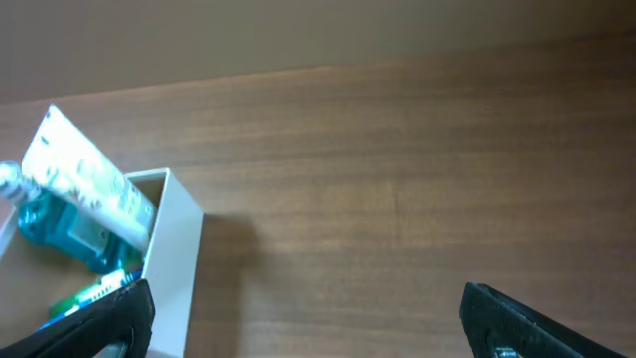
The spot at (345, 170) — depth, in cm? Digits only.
46.6
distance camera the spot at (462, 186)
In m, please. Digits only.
0.424
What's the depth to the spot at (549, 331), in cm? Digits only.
6.4
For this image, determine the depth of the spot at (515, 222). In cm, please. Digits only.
38.5
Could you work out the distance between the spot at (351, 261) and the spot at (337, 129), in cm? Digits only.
22.1
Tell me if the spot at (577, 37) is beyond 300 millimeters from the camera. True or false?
True
